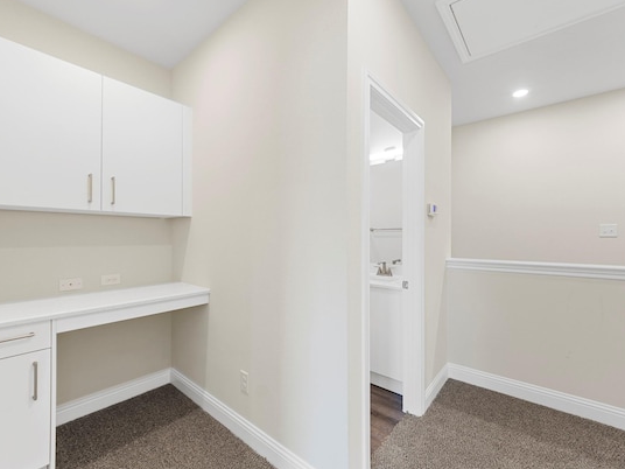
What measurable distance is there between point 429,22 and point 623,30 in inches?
53.1

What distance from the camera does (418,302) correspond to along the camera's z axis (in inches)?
78.5

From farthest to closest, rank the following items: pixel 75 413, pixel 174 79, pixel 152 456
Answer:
pixel 174 79, pixel 75 413, pixel 152 456

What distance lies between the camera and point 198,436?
1.81 meters

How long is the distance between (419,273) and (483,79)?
1.96 metres

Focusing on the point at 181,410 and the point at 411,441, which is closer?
the point at 411,441

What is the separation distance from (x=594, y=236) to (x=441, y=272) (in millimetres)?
1825

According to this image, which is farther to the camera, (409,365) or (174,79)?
(174,79)

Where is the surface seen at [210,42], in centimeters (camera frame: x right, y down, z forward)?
(-71, -135, 210)

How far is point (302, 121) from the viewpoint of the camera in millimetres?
1479

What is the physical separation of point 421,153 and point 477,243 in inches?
87.1

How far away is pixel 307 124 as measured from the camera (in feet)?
4.78

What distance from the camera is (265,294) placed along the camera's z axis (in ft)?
5.48

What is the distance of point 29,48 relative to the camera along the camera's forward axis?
68.4 inches

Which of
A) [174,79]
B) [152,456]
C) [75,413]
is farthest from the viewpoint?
[174,79]

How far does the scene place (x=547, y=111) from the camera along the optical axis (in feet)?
10.2

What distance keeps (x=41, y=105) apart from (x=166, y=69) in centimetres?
106

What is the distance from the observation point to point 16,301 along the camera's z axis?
1.81 meters

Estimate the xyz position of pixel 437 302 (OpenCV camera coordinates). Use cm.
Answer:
(103, 55, 234)

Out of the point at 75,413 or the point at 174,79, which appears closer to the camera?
the point at 75,413

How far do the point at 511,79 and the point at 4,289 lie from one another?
161 inches

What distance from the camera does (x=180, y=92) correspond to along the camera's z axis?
240 cm

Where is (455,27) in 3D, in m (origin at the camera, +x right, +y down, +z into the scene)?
(0.96, -1.38, 1.92)
